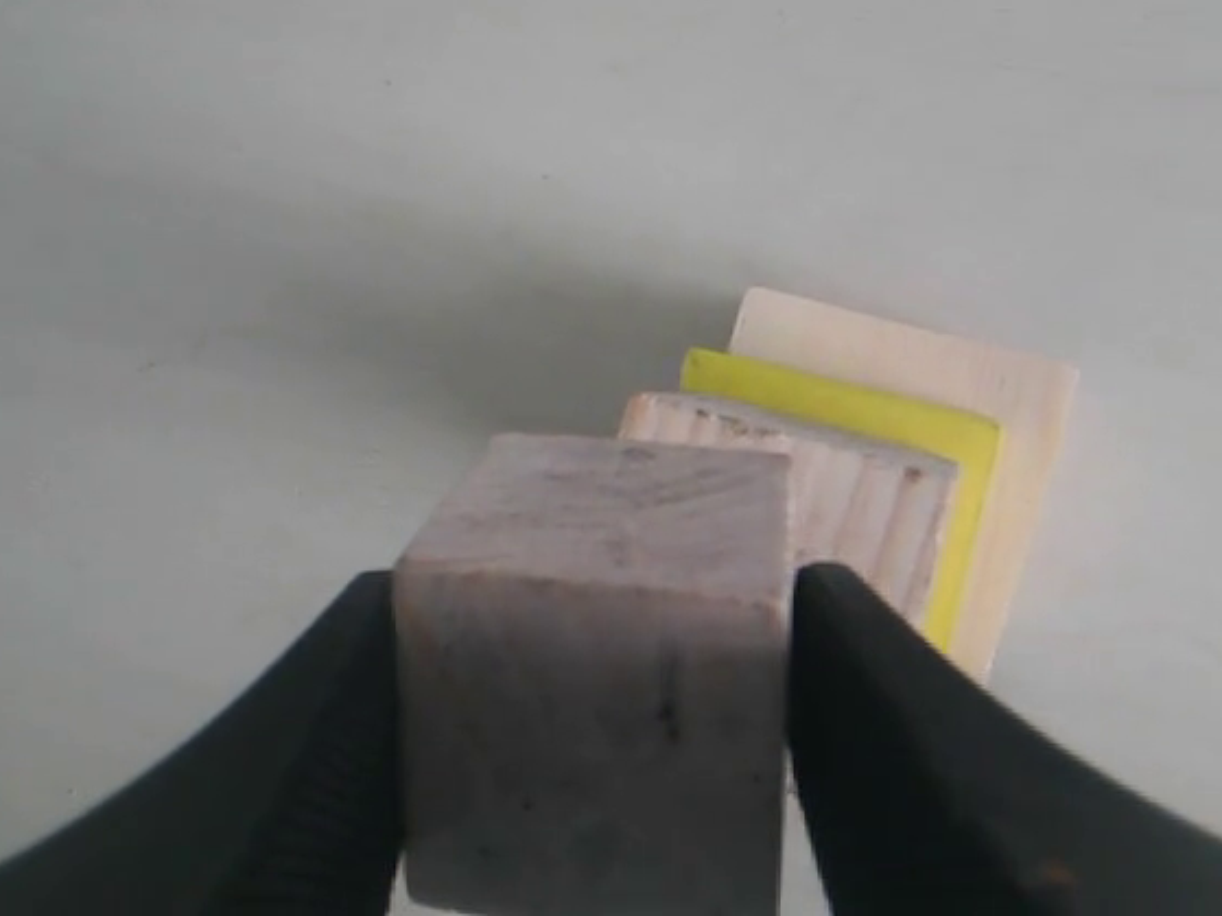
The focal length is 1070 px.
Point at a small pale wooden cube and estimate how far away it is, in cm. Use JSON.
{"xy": [589, 597], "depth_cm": 9.8}
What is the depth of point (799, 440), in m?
0.153
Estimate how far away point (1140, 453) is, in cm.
31.0
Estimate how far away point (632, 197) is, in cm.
36.8
